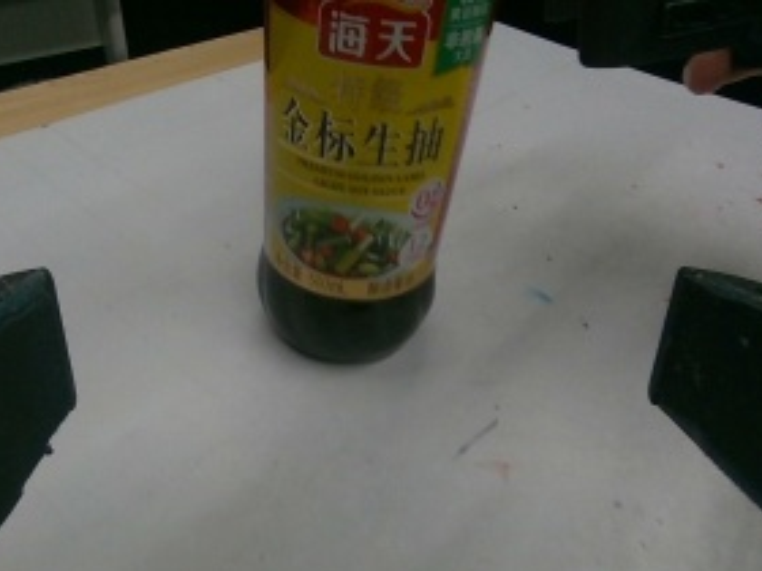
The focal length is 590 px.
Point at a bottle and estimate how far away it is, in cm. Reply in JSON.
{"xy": [368, 164], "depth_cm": 15.6}
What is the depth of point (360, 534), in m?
0.170
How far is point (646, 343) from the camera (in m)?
0.238
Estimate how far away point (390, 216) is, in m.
0.168
